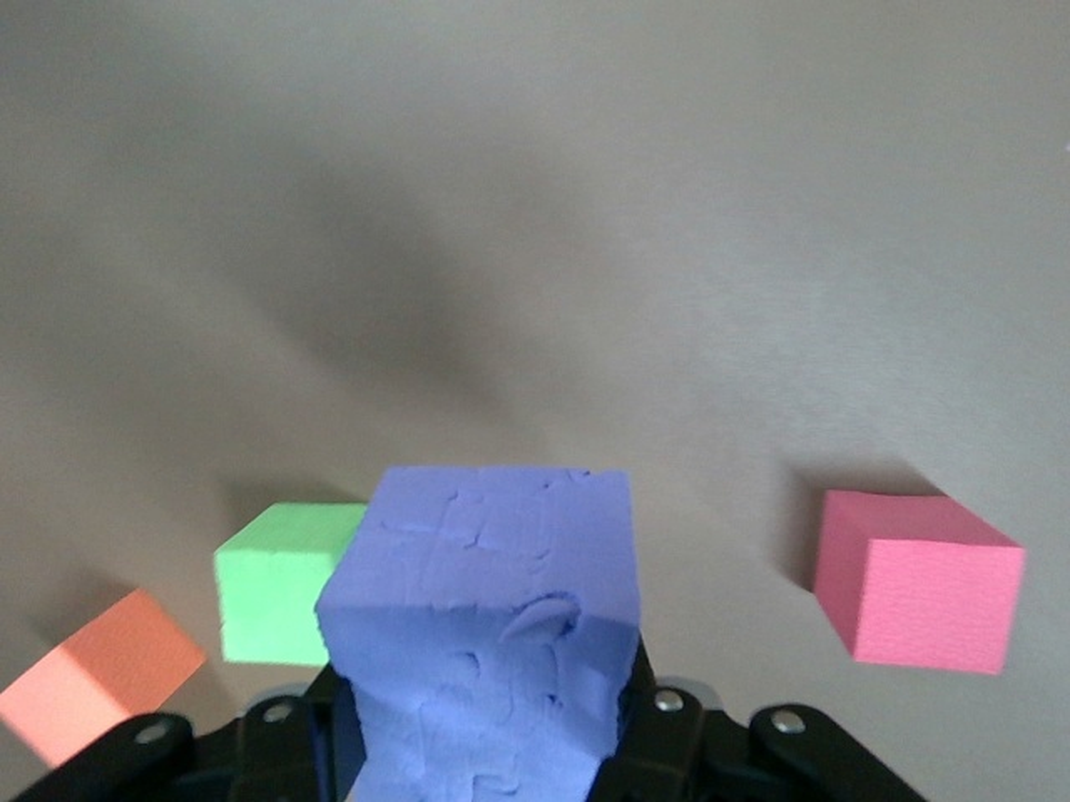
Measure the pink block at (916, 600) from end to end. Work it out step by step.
True size ≈ 8.1 cm
Edge pixels: (911, 666), (926, 496)
Apparent size = √((926 - 911)² + (666 - 496)²) = 171 px
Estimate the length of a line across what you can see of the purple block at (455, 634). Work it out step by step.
True size ≈ 5.9 cm
Edge pixels: (325, 634), (637, 634)
Apparent size = 637 - 325 = 312 px
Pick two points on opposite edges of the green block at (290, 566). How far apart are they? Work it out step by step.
True size ≈ 8.3 cm
Edge pixels: (290, 503), (290, 664)
Apparent size = 664 - 503 = 161 px
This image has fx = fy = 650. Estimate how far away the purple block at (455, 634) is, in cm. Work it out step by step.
Depth = focal length · true size / apparent size = 650 · 5.9 / 312 = 12.3 cm
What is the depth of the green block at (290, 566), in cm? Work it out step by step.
Depth = focal length · true size / apparent size = 650 · 8.3 / 161 = 33.5 cm
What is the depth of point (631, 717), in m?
0.112
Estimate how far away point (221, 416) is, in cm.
35.3
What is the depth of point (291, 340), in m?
0.339
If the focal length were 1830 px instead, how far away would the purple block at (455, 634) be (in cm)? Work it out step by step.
Depth = focal length · true size / apparent size = 1830 · 5.9 / 312 = 34.6 cm
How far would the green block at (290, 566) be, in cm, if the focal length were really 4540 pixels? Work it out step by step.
Depth = focal length · true size / apparent size = 4540 · 8.3 / 161 = 234.0 cm
